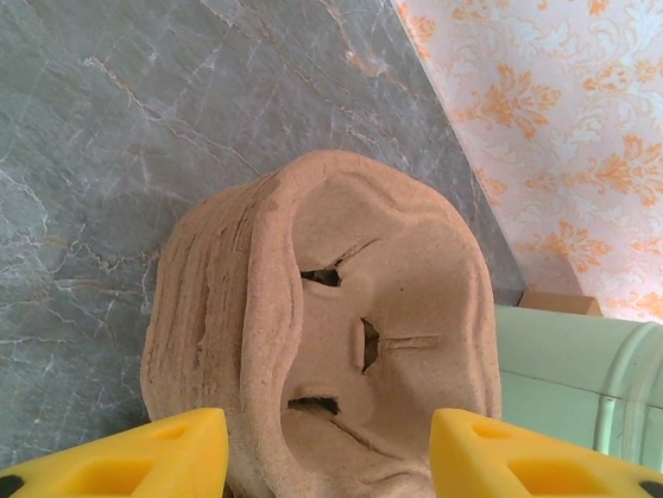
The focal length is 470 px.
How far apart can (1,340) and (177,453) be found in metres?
0.13

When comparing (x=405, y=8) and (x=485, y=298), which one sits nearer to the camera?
(x=485, y=298)

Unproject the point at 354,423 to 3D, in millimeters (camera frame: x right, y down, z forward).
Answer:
(8, 59, 157)

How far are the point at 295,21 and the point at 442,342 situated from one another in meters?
0.18

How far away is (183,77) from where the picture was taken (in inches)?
8.13

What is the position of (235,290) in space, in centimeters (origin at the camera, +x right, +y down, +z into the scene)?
(-2.4, 1.1, 11.9)

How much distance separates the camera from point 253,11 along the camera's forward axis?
0.755ft

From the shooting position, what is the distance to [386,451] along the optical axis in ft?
0.46

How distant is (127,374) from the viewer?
0.630ft

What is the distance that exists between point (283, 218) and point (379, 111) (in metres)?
0.19

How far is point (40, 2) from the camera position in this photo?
17.0 cm

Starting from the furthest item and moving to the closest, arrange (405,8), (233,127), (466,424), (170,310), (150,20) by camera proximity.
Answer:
(405,8) > (233,127) > (150,20) > (170,310) > (466,424)

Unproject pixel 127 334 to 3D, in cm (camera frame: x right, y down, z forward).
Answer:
(-8.5, 3.6, 19.2)

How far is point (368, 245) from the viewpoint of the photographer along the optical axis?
0.553 ft

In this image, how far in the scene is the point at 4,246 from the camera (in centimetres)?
16.3

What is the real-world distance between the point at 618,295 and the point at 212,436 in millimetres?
428

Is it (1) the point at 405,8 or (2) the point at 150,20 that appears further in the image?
(1) the point at 405,8

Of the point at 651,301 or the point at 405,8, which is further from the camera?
the point at 651,301

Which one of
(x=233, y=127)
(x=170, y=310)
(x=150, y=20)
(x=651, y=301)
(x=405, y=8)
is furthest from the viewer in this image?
(x=651, y=301)

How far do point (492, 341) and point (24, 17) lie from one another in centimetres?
20.6

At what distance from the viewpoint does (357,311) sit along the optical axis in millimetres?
189

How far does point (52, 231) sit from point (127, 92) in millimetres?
64

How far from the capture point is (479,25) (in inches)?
11.98
